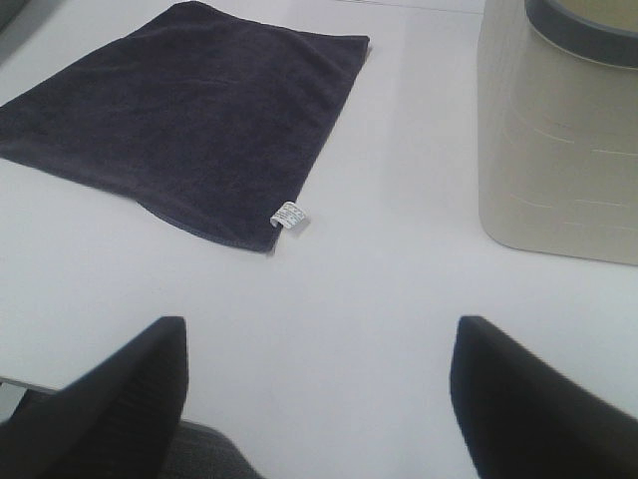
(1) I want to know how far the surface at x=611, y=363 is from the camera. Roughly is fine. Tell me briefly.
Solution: 367 mm, roughly.
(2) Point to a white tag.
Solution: x=290, y=216
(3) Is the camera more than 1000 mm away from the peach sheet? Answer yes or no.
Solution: No peach sheet in view, so I can't say.
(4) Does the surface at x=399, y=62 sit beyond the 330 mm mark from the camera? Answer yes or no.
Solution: Yes
